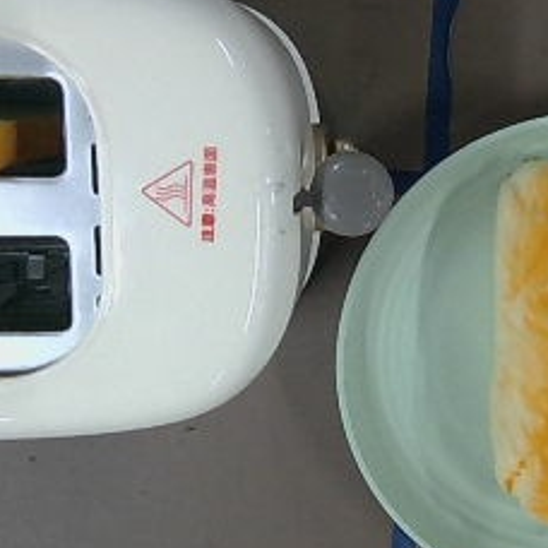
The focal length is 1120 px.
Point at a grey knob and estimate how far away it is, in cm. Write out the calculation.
Pixel: (356, 186)
Endpoints: (327, 232), (374, 157)
Size in the image = sqrt((374 - 327)^2 + (232 - 157)^2) = 89 px
Physical size ≈ 2.5 cm
Depth = focal length * physical size / size in the image = 1120 * 2.5 / 89 = 31.5 cm
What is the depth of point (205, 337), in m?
0.299
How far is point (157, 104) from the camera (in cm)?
28.9
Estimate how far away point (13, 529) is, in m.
0.467
